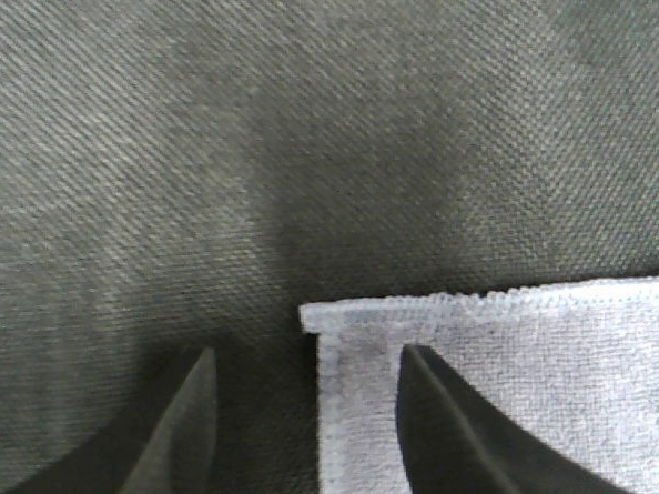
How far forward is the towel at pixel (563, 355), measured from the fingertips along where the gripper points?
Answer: 1.5 centimetres
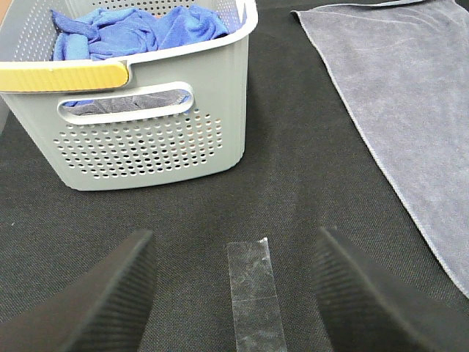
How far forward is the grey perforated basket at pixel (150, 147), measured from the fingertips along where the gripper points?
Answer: 26.0 centimetres
